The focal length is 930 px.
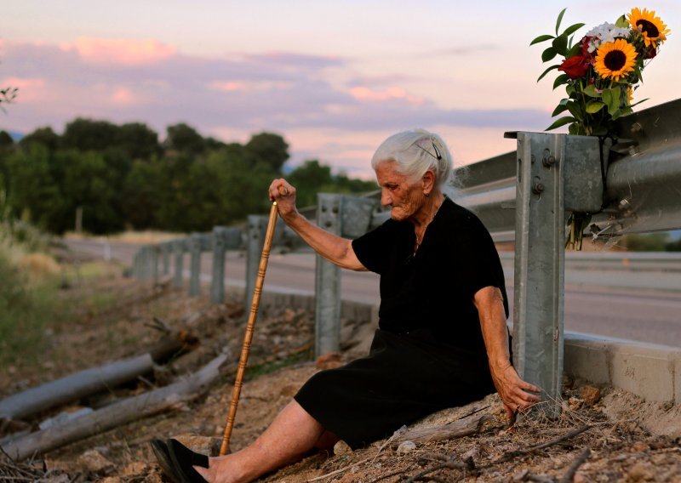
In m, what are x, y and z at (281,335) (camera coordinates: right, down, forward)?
(-0.51, 0.81, 8.05)

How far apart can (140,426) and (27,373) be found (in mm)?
4422

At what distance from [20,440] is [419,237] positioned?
3180 mm

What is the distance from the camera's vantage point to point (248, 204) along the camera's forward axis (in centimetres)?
7794

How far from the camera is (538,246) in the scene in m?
3.79

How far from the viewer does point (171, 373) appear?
25.8 feet

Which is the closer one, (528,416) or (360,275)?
(528,416)

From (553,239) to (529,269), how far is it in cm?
16

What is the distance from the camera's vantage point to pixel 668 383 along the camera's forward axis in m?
3.55

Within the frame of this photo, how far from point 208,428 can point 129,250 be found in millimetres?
51027

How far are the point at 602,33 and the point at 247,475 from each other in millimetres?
2484

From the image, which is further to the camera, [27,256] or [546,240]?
[27,256]

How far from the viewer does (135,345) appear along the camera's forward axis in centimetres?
1082

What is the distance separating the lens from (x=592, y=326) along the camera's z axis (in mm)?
8695

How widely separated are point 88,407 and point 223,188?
7137cm

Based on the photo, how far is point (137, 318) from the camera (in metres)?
13.4

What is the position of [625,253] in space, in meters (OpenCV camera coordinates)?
(4.70, 0.20, 15.34)

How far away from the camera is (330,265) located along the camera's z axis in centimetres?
655

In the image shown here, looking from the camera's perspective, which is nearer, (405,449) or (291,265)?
(405,449)

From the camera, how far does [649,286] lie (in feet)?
45.3

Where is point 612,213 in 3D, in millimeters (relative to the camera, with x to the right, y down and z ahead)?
(1147, -120, 3920)

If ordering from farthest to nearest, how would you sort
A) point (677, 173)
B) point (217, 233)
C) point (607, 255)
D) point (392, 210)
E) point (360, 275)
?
point (360, 275)
point (607, 255)
point (217, 233)
point (392, 210)
point (677, 173)

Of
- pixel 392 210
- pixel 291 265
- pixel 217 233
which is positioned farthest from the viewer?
pixel 291 265
